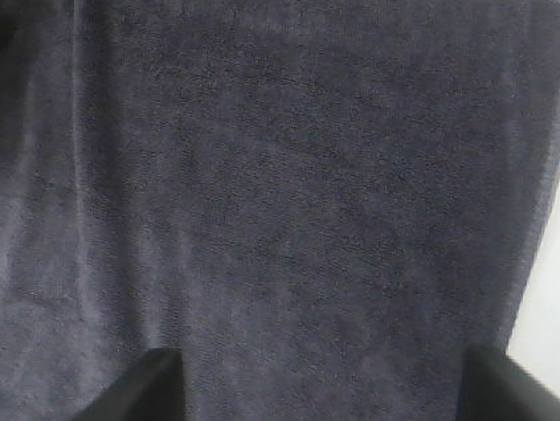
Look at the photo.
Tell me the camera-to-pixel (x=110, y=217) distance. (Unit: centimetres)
30.8 centimetres from the camera.
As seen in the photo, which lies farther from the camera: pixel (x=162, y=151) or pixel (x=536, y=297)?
Pixel (x=162, y=151) is more distant.
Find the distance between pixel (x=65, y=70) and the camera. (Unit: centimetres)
Somewhere near 32.6 centimetres.
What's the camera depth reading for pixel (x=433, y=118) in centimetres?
Roughly 26.7 centimetres from the viewpoint.
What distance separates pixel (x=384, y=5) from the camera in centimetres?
Depth: 28.0 centimetres.
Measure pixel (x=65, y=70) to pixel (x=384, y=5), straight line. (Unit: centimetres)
About 15.4 centimetres, straight-line.
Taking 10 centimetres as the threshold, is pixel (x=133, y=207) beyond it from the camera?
yes
